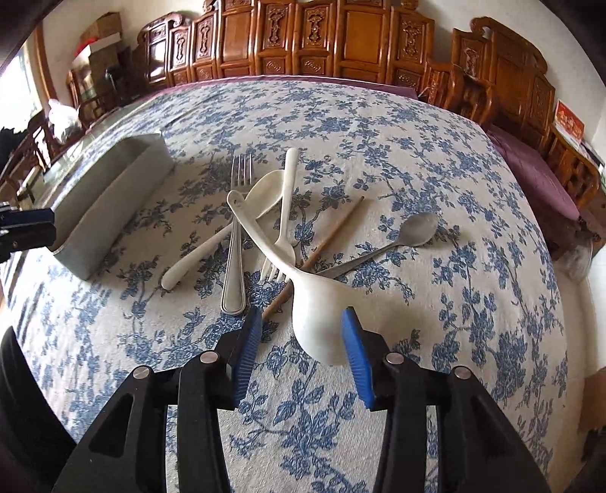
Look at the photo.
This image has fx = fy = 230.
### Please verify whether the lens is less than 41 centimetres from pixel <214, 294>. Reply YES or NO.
YES

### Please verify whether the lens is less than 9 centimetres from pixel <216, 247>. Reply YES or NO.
NO

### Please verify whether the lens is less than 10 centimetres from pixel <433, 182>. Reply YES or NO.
NO

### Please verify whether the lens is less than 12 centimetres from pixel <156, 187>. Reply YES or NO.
NO

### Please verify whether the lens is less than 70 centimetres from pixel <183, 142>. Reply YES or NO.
YES

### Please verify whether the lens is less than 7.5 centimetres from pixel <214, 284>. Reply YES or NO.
NO

